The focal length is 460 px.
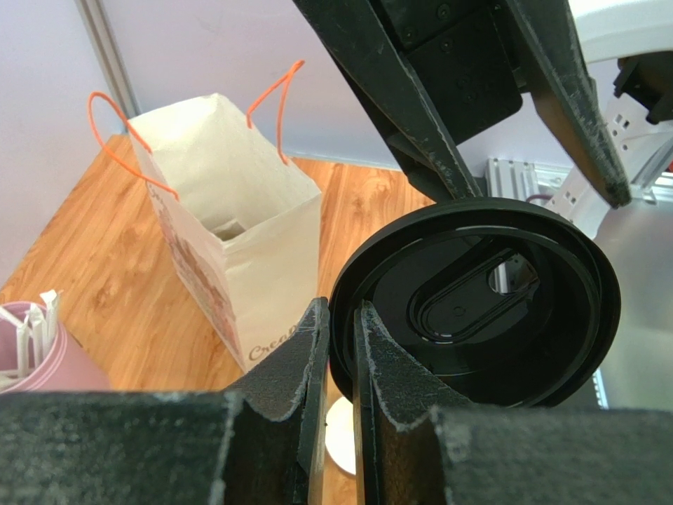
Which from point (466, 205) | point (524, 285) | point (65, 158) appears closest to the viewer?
point (466, 205)

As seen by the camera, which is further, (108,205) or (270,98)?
(270,98)

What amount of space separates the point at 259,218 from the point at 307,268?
0.15m

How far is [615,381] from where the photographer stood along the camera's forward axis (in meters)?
0.61

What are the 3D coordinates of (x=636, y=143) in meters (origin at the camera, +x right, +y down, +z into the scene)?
(0.300, -0.109, 0.447)

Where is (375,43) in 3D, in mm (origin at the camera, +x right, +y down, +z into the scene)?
(13, -72, 156)

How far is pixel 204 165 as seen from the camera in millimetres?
594

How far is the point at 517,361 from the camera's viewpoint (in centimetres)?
15.5

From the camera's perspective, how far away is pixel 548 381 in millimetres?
148

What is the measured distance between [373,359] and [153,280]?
2.178 feet

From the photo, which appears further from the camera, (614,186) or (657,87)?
(657,87)

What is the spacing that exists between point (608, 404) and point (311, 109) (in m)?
0.68

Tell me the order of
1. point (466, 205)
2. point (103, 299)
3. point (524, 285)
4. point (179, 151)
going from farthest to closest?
1. point (103, 299)
2. point (179, 151)
3. point (524, 285)
4. point (466, 205)

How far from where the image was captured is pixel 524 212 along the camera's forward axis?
121 millimetres

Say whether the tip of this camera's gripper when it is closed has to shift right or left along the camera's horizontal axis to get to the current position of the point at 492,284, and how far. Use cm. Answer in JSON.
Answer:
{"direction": "right", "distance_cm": 4.9}

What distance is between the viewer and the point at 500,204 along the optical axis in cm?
12.3

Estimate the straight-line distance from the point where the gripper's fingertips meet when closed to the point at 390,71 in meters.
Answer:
0.09

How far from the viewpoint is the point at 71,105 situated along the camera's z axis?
775 mm

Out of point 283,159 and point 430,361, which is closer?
point 430,361

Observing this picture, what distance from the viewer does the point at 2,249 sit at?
2.190 feet

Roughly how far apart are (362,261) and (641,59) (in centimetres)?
44.0

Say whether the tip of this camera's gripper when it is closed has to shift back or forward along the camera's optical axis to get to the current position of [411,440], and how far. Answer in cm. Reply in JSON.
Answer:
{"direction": "back", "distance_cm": 11.8}

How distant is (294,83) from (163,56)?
0.805 feet

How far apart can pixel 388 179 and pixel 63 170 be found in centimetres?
56.7

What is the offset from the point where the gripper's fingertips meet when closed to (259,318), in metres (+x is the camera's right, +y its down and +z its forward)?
(-0.089, 0.055, 0.372)

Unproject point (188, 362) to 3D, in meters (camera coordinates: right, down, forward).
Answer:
(-0.199, 0.149, 0.613)

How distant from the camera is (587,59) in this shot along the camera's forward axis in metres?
0.33
